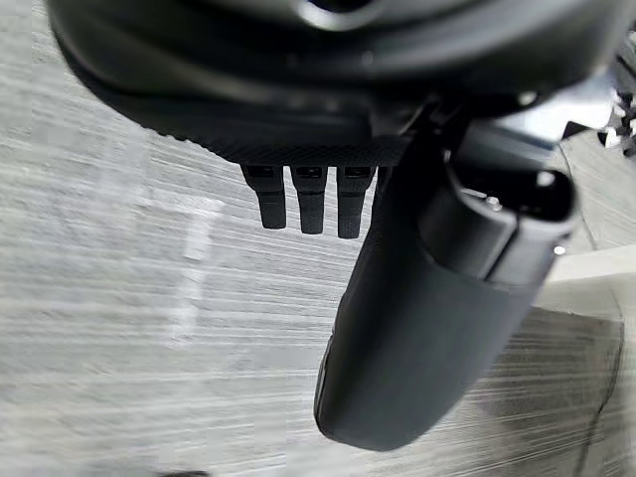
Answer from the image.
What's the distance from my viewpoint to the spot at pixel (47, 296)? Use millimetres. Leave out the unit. 458
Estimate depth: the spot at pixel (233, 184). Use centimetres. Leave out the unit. 64.5
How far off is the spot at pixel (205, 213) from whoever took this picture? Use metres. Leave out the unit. 0.604
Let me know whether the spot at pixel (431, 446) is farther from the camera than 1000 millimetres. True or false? false
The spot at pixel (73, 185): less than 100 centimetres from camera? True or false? true
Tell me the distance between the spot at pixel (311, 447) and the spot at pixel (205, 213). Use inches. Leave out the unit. 21.0
